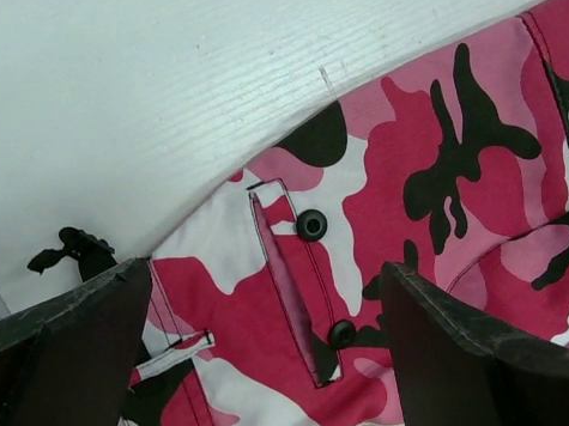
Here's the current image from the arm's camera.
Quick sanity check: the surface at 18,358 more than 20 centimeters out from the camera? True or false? false
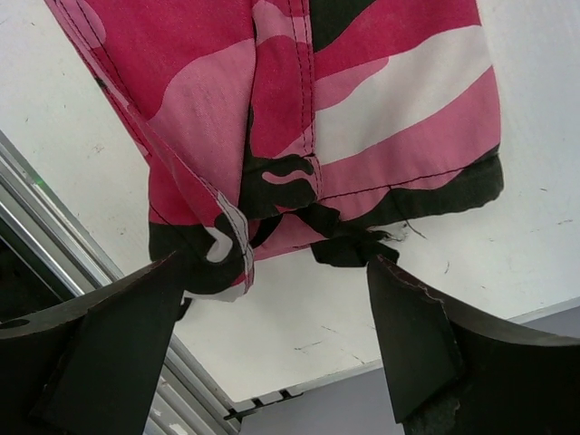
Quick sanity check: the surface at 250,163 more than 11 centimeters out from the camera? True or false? true
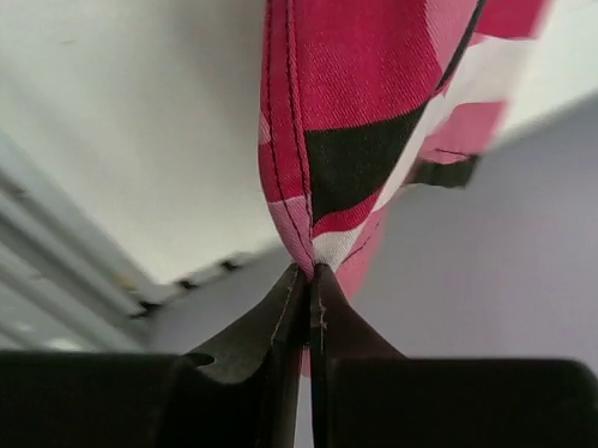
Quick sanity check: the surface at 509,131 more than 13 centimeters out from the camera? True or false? true
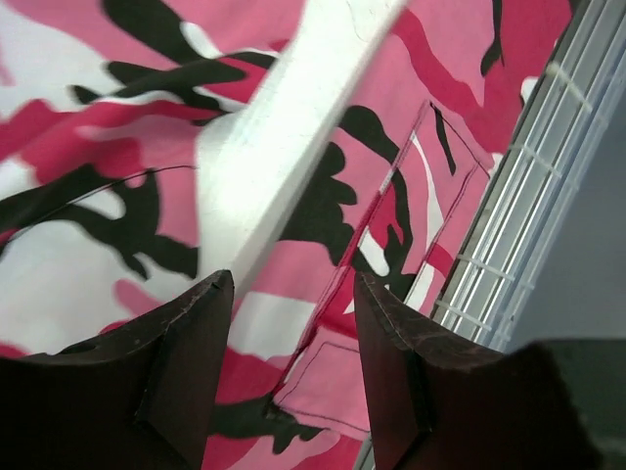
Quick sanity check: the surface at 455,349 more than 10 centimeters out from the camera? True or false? false
